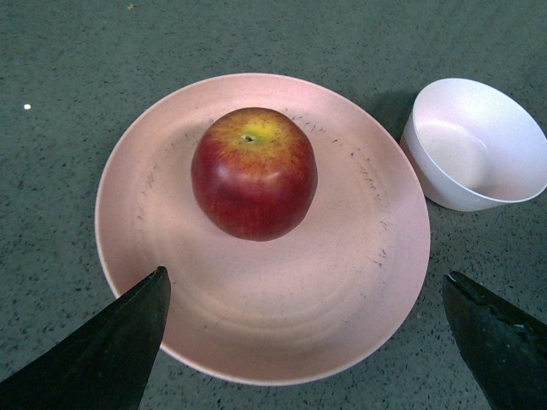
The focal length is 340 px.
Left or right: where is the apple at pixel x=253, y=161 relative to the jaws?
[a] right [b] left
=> [b] left
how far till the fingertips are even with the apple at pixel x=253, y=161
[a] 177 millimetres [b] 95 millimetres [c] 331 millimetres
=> [b] 95 millimetres
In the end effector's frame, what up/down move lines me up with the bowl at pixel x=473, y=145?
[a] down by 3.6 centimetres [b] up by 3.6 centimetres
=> [a] down by 3.6 centimetres
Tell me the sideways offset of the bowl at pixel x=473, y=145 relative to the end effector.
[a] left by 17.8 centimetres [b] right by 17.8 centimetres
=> [b] right by 17.8 centimetres
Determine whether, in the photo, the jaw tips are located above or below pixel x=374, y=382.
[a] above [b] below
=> [a] above
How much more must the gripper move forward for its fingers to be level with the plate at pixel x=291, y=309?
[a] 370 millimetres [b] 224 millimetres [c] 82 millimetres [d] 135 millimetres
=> [c] 82 millimetres
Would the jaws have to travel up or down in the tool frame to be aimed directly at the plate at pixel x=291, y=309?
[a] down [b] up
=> [a] down
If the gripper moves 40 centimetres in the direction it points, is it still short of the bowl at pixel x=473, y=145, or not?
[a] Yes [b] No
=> [b] No
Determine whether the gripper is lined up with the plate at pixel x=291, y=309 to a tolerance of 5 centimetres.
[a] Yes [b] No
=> [b] No
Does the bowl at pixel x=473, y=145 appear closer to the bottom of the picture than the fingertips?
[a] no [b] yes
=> [a] no
